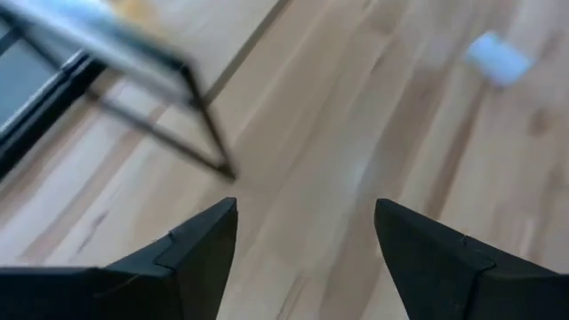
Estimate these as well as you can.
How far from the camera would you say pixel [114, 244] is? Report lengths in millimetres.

~274 millimetres

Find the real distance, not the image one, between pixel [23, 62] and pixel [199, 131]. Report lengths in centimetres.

~22 centimetres

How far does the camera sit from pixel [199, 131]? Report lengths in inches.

~12 inches

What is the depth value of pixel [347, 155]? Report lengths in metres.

~0.31 metres

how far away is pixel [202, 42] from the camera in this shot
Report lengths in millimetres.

~171 millimetres

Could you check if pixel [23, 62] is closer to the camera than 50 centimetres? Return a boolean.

true

